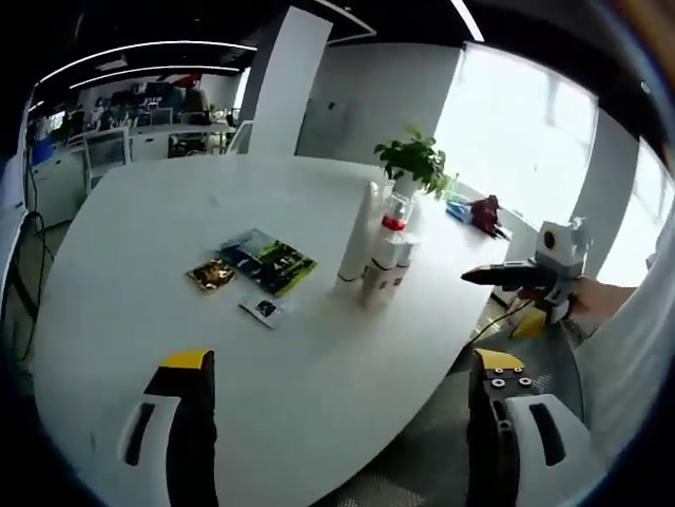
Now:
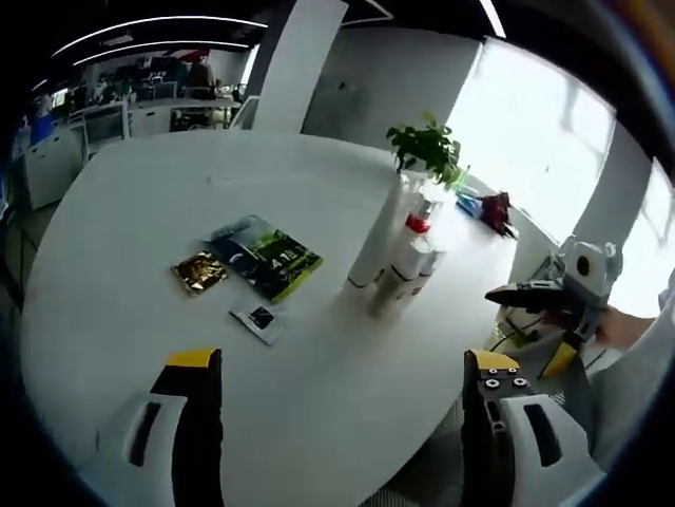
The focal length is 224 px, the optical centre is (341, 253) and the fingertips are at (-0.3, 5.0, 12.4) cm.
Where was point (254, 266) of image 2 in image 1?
[259, 268]
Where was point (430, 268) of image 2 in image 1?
[407, 260]
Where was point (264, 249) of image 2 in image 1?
[266, 256]
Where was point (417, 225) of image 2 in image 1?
[392, 224]
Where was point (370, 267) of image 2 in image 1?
[356, 264]
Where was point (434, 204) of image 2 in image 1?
[407, 205]
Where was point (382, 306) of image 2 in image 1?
[368, 295]
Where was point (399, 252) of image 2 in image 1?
[377, 248]
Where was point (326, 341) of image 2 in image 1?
[321, 326]
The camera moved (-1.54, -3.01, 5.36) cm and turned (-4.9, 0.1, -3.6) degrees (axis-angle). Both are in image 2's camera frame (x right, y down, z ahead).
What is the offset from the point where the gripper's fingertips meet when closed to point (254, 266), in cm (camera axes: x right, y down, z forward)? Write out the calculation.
In image 1: (259, 268)
Lens distortion: small
Without the rotation = (259, 268) rotated by (4.9, -0.1, 3.6) degrees = (258, 244)
Shift in y = 244 - 266 = -22 px
Pixels from centre = 244 - 253 = -9 px
Depth = (focal length * move down - pixels from centre * move ahead) / shift = (224 * (-3.01) - (-9) * 5.36) / (-22) = (-674.24 - (-48.24)) / (-22) = -626 / (-22) = 28.5 cm
Right of the camera ≈ -11.8 cm
Down from the camera ≈ 1.7 cm
Offset = (right, down, depth) - fingertips = (-11.8, 1.7, 28.5) - (-0.3, 5.0, 12.4) = (-11.5, -3.3, 16.1) cm
Between the fingers? no
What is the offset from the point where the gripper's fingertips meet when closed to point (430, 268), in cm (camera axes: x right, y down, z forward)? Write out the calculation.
In image 1: (407, 260)
Lens distortion: too large to triangulate
Estimated depth ≈ 26.3 cm
Right of the camera ≈ 11.1 cm
Down from the camera ≈ 1.9 cm
Offset = (right, down, depth) - fingertips = (11.1, 1.9, 26.3) - (-0.3, 5.0, 12.4) = (11.4, -3.1, 13.9) cm
Between the fingers? no
